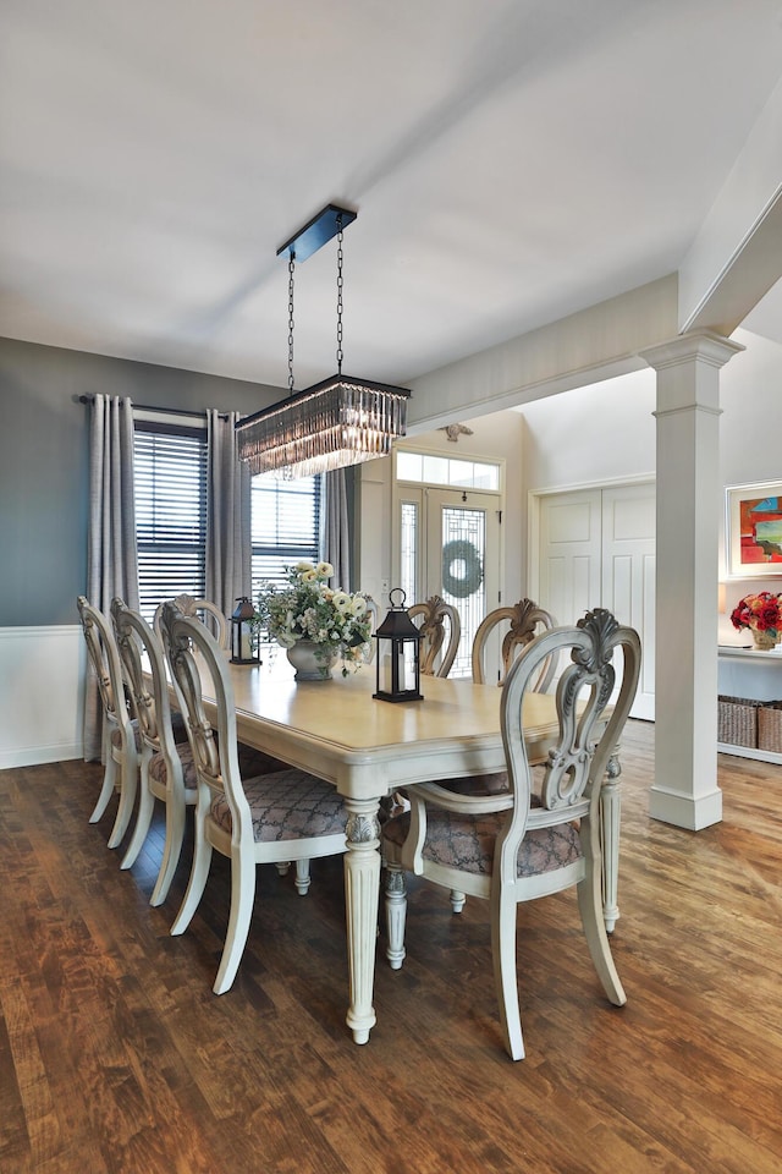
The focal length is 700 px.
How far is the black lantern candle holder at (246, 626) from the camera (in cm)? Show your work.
Edge pixels: (244, 596), (246, 665)
Actual size ≈ 36.6 cm
Size in pixels = √((246 − 244)² + (665 − 596)²) = 69 px
Depth = focal length × actual size ÷ size in pixels = 700 × 36.6 ÷ 69 = 371.3 cm
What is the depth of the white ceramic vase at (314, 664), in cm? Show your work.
Edge pixels: (286, 658), (337, 658)
Actual size ≈ 22.5 cm
Size in pixels = 337 − 286 = 51 px
Depth = focal length × actual size ÷ size in pixels = 700 × 22.5 ÷ 51 = 308.8 cm
